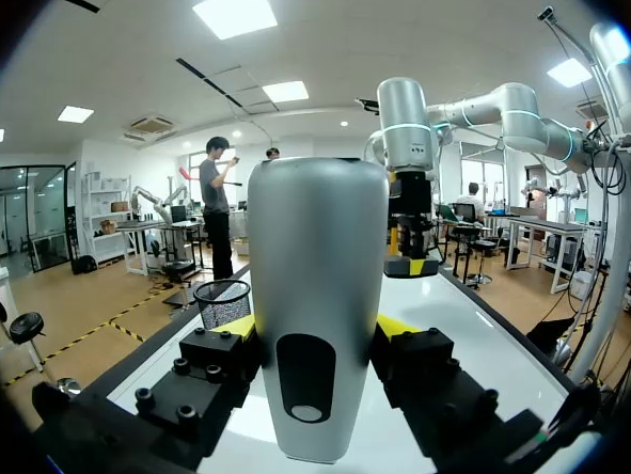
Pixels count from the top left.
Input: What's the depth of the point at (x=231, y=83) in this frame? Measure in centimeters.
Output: Approx. 240.0 cm.
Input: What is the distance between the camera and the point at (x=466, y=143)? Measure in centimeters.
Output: Approx. 463.2 cm.
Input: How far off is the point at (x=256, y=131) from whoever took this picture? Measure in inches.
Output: Approx. 177.2 in.
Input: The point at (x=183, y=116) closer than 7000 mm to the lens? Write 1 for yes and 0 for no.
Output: 1
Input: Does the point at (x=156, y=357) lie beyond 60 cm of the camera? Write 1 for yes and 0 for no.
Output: 0
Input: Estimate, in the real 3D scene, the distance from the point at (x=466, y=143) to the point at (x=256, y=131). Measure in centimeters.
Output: Approx. 529.4 cm.
